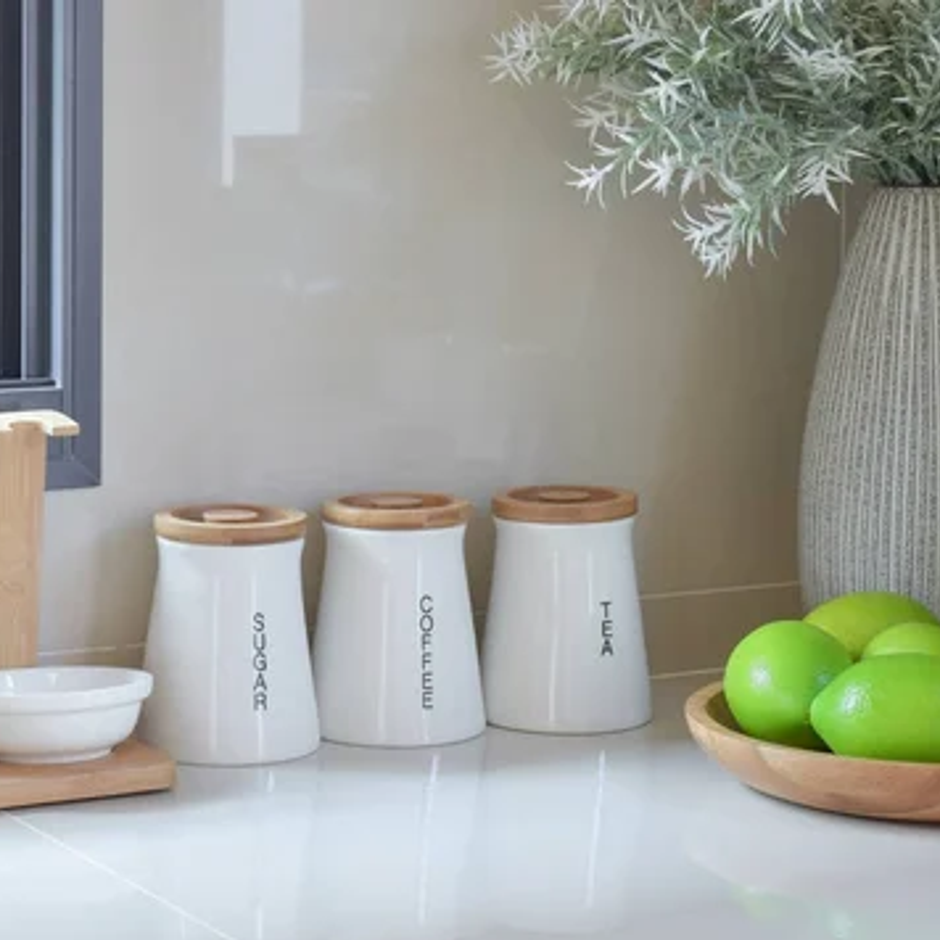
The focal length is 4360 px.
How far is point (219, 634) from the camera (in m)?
2.52
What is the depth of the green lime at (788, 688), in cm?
244.9
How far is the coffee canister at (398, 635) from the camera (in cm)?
257.5
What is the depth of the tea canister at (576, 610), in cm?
261.8
